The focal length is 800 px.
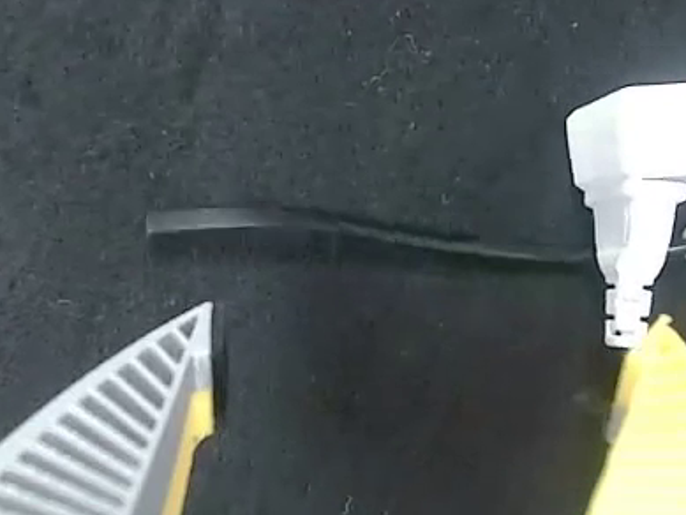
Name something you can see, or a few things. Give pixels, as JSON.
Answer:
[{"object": "thin black cord", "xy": [318, 230]}]

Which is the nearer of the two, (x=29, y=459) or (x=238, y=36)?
(x=29, y=459)

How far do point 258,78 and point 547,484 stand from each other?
0.12m

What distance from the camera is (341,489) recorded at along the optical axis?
0.604 feet

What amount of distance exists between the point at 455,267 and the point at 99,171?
8.5cm

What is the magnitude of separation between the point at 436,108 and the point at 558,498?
96mm

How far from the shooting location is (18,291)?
16.6 cm

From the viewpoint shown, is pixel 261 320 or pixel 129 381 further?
pixel 261 320

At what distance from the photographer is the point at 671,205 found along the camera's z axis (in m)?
0.18

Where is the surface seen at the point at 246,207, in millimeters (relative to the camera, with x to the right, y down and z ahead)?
(-22, -11, 180)

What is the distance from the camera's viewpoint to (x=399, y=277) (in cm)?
18.9

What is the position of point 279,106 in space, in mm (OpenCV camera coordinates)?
(-14, -35, 182)

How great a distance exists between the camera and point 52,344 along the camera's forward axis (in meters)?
0.17

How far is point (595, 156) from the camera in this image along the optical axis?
0.19 m

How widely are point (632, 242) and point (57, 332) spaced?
5.01 inches

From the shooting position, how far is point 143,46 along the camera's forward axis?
0.17m

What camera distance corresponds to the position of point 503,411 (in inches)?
7.68
